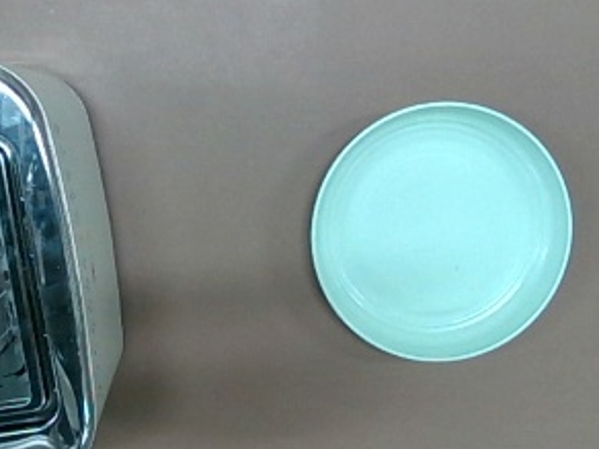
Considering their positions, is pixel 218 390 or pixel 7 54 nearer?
pixel 7 54

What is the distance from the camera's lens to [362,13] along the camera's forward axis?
1.969 ft

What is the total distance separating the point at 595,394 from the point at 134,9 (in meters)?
0.475

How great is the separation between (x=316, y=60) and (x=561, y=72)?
18.8cm

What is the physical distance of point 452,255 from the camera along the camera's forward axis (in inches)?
24.88

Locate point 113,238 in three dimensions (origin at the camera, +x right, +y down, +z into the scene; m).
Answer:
(-0.144, 0.011, 0.603)

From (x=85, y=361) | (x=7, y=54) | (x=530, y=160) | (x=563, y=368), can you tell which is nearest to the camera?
(x=85, y=361)

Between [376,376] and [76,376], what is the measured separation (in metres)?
0.280

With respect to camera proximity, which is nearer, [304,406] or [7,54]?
[7,54]

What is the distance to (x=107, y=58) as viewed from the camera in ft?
1.909

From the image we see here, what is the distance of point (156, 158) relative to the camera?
59.8cm

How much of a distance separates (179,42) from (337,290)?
0.223 metres

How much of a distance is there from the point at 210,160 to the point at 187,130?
29mm

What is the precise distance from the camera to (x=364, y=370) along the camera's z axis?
643 millimetres

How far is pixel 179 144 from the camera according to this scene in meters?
0.598

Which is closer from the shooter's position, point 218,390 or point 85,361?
point 85,361

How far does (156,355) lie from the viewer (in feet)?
2.038

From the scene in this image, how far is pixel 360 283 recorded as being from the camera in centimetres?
62.5

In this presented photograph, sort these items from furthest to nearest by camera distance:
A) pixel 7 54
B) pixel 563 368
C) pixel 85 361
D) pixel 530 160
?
pixel 563 368, pixel 530 160, pixel 7 54, pixel 85 361

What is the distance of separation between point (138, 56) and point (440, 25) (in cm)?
22.9

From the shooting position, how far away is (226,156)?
60.4 cm

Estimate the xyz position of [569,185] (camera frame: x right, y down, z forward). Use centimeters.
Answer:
(20.8, -3.1, 64.1)

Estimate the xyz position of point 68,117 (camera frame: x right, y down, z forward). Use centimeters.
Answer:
(-15.1, -7.0, 50.4)
